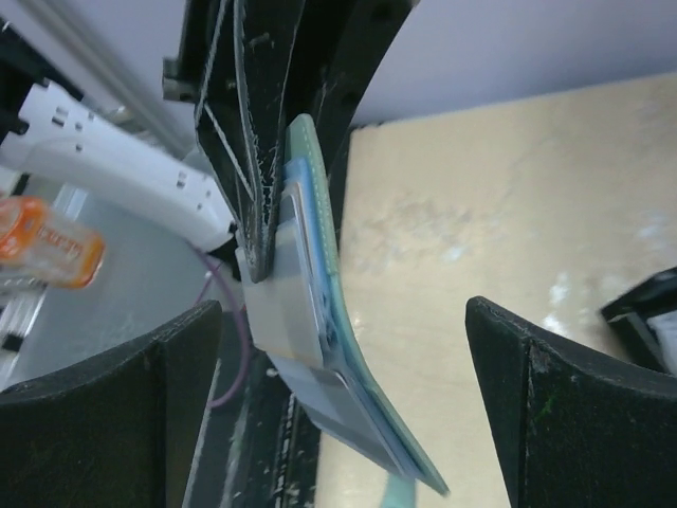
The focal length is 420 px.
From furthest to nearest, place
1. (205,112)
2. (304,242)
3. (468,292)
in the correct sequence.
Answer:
1. (468,292)
2. (205,112)
3. (304,242)

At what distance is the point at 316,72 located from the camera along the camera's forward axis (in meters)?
0.15

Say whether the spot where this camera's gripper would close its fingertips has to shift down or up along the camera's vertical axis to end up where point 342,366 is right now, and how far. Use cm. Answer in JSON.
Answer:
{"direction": "down", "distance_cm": 2.3}

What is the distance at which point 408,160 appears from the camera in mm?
593

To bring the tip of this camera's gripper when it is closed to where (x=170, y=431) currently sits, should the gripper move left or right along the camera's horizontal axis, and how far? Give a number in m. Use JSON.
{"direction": "left", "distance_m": 0.042}

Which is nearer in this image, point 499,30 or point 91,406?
point 91,406

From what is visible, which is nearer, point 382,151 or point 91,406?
point 91,406

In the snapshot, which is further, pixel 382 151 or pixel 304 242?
pixel 382 151

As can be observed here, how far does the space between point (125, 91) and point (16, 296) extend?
42.5 centimetres

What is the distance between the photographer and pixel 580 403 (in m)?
0.07

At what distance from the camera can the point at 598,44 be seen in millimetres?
527

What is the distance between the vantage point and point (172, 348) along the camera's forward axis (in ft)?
0.34

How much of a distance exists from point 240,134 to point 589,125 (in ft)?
1.67

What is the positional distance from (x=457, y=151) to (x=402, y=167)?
78 mm

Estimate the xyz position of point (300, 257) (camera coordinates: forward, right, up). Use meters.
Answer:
(0.150, -0.016, 0.001)

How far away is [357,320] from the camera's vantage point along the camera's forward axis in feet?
1.67

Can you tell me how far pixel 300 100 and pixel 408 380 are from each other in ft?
1.20

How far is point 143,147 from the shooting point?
37.6 cm

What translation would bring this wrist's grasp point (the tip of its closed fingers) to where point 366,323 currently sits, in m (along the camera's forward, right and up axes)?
(0.353, 0.026, -0.061)

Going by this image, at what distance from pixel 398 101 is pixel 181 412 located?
2.058 feet

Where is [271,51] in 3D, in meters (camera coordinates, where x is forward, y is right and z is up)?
(0.137, -0.025, 0.069)

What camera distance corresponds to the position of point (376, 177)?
599 millimetres

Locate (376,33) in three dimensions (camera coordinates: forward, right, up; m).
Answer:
(0.144, 0.011, 0.079)

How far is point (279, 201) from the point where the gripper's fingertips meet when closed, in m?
0.05

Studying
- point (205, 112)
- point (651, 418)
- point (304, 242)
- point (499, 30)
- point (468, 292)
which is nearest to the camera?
point (651, 418)

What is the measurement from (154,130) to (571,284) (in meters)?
0.68

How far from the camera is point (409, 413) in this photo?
17.25 inches
